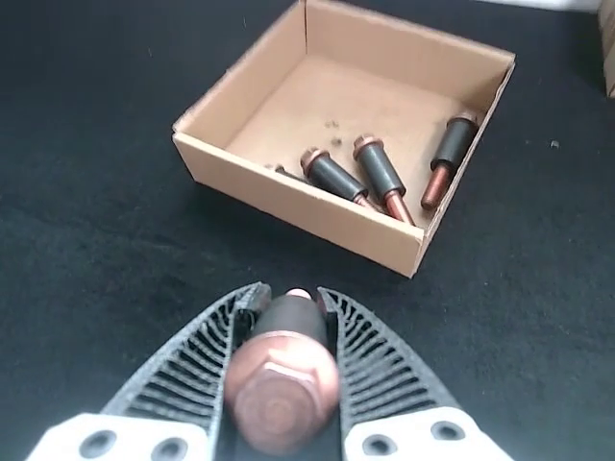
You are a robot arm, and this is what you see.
Q1. need distance the box at pixel column 289, row 204 to the spot at column 250, row 291
A1. 13.0 centimeters.

Q2. which is nearer, the box at pixel column 289, row 204 or the spot at column 250, row 291
A2. The spot at column 250, row 291.

Q3. Tell me how far into the scene the spot at column 522, row 363 sits, measured from the camera.
A3. 21.9 centimeters.

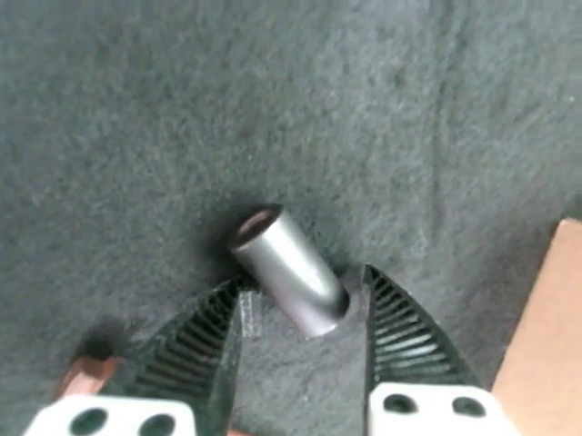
Q4. need distance the sleeve at pixel column 289, row 269 to the black cloth at pixel column 137, row 109
A4. 6.0 centimeters.

Q5. Tell me how far into the scene the spot at column 263, row 270 sits, measured from the camera.
A5. 11.3 centimeters.

